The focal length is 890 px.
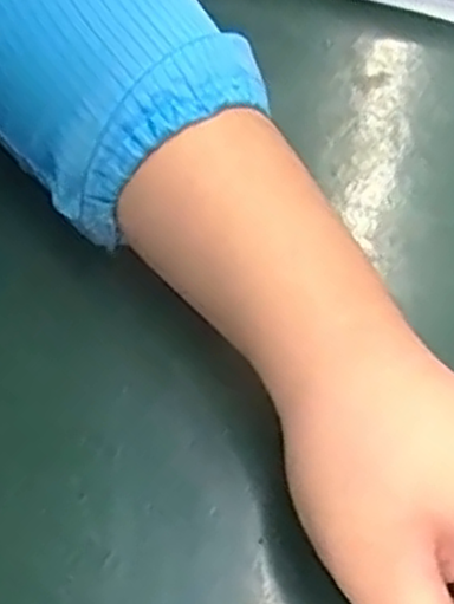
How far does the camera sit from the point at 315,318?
0.982 feet

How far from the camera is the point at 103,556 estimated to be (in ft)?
1.097

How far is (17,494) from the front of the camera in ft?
1.140

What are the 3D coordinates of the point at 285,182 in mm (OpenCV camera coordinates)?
(22, -46, 339)

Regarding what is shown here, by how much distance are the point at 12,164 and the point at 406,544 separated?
0.254 m

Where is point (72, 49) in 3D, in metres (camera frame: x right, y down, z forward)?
(-0.064, -0.104, 0.363)

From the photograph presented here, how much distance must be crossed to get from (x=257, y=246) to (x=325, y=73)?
0.599 feet

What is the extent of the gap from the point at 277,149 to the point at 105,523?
0.159 m

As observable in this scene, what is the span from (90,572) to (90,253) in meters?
0.137

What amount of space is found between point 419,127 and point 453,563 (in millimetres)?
248

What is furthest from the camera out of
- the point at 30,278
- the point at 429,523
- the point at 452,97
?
the point at 452,97

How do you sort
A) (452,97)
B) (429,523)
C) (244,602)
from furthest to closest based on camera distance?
(452,97)
(244,602)
(429,523)

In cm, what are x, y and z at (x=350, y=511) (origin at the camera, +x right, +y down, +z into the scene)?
(3.8, 6.3, 27.5)

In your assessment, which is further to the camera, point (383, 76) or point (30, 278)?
point (383, 76)

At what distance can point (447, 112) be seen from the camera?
457mm

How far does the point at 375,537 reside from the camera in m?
0.269

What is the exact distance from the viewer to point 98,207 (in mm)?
364

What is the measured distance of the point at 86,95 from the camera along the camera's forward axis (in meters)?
0.355

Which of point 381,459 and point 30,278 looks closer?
point 381,459

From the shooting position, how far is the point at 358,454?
0.276 m

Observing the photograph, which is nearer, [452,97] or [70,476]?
[70,476]

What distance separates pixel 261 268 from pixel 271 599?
12.0 centimetres

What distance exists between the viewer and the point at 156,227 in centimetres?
34.9
